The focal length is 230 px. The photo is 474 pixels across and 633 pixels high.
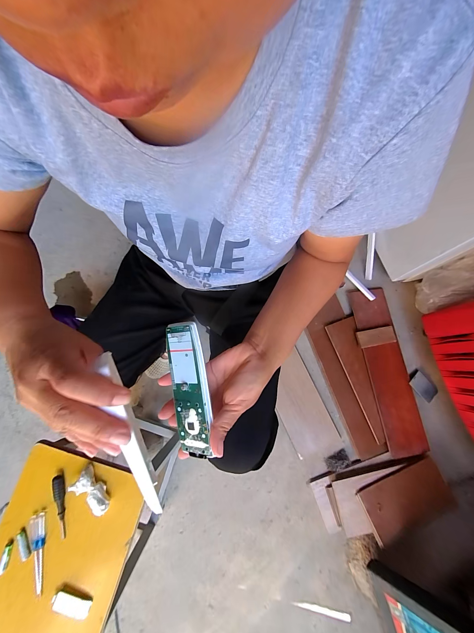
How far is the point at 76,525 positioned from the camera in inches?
16.01

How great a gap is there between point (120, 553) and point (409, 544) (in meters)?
0.94

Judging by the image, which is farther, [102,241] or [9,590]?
[102,241]

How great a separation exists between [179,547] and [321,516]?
1.604ft

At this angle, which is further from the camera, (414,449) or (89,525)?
(414,449)

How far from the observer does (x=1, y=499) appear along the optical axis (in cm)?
81.3

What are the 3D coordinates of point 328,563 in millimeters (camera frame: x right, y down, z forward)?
(302, 817, 756)

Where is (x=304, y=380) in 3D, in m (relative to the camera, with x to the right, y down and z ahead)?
(0.260, 0.247, 0.877)

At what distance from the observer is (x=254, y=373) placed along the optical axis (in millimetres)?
267

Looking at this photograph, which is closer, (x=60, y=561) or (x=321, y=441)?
(x=60, y=561)

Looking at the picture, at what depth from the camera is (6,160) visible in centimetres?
20.6

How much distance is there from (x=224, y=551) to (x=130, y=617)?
1.081 feet

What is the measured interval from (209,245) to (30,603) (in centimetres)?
64.6

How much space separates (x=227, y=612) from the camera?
0.72 meters

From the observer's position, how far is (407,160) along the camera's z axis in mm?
161

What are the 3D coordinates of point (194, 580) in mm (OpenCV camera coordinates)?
(-138, 861, 744)

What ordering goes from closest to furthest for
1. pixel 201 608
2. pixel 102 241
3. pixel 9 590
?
pixel 9 590, pixel 201 608, pixel 102 241

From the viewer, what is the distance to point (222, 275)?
363 mm

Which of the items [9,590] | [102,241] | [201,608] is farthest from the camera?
[102,241]

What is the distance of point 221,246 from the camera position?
251 mm

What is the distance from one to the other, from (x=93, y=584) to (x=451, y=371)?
104.3 cm

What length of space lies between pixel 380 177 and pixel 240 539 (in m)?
1.05

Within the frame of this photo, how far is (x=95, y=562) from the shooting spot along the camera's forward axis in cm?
39.6
